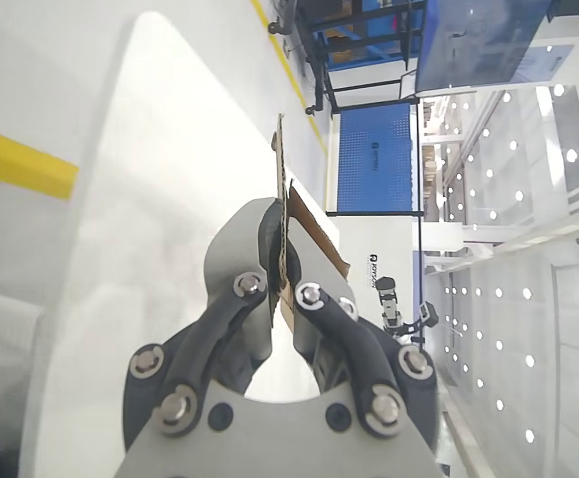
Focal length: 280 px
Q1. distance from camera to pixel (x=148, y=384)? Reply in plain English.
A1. Pixel (x=148, y=384) sits 6.8 centimetres from the camera.

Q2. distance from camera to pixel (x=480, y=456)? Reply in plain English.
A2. Pixel (x=480, y=456) sits 494.9 centimetres from the camera.

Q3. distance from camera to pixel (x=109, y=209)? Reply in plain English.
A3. Pixel (x=109, y=209) sits 18.0 centimetres from the camera.

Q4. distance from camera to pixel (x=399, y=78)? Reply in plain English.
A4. Pixel (x=399, y=78) sits 297.2 centimetres from the camera.

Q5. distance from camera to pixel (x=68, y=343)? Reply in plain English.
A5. Pixel (x=68, y=343) sits 15.9 centimetres from the camera.

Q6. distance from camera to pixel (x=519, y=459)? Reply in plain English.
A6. Pixel (x=519, y=459) sits 463.0 centimetres from the camera.

